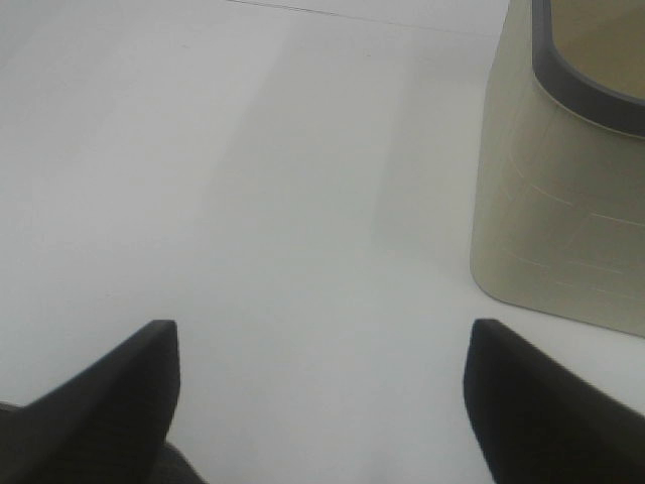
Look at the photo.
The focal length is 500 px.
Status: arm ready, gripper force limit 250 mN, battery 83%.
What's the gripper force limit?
250 mN

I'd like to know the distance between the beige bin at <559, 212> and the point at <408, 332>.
About 144 mm

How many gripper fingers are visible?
Two

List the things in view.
A white surface, a beige container with a dark rim, and dark gripper fingers.

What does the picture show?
A gripper's dark fingers reach over a plain white surface, with a beige container with a dark rim standing at the right edge.

